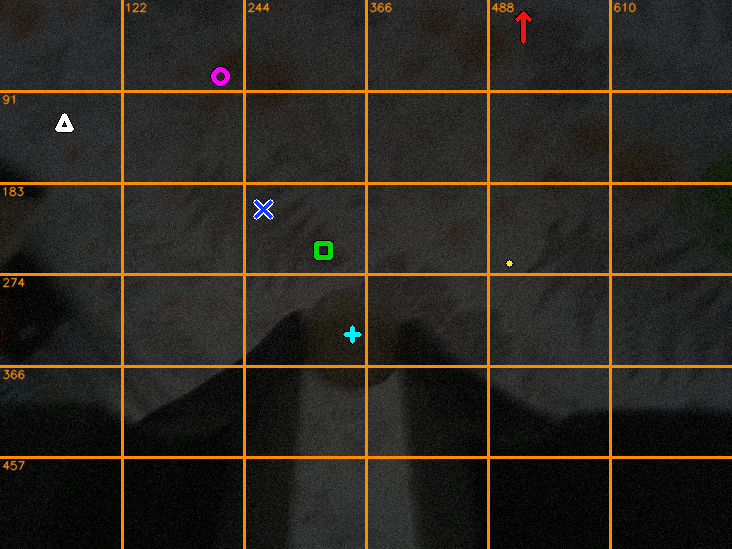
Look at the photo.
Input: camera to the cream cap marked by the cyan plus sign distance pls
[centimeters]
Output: 13.7
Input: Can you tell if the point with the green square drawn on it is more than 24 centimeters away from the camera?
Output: Yep.
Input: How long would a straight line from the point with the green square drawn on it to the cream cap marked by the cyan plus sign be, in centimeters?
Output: 25.1
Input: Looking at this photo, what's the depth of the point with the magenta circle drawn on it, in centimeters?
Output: 41.6
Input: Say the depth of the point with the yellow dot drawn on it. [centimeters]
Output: 35.0
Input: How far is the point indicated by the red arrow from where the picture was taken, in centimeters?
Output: 36.0
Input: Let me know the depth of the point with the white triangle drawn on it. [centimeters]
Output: 45.2
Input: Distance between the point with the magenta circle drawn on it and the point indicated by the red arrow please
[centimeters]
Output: 25.1
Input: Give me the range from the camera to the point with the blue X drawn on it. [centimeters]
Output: 39.8
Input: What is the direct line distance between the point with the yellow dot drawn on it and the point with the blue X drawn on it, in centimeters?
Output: 19.8
